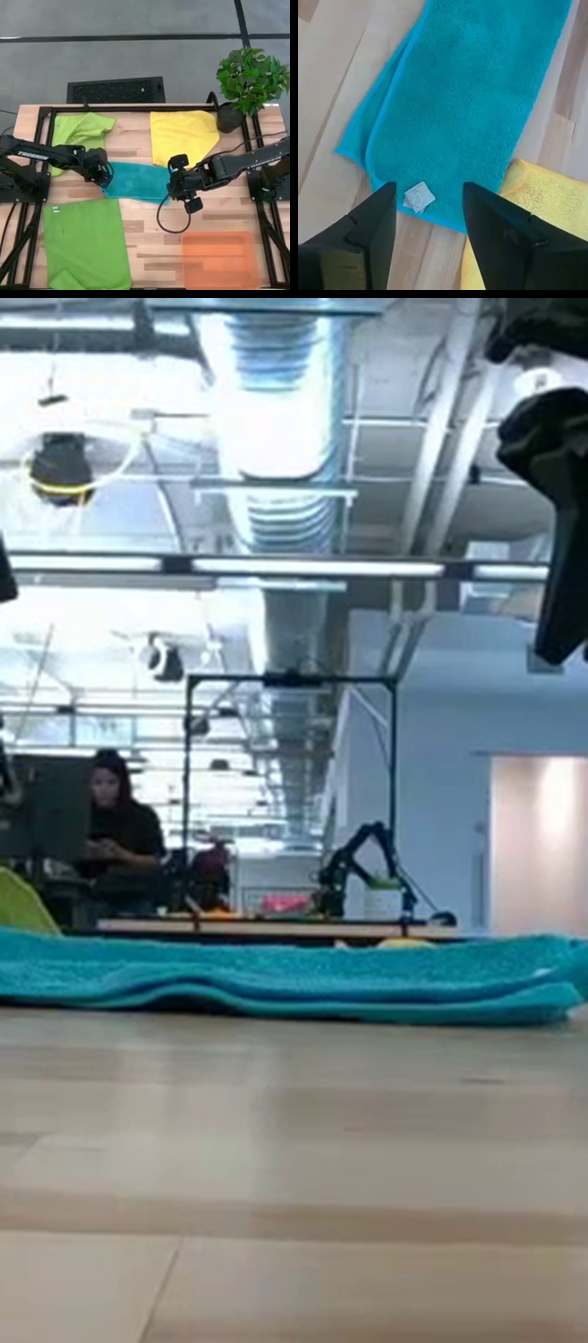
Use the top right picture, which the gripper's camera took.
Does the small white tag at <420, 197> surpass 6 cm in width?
no
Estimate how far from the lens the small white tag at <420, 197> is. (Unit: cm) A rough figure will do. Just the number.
23
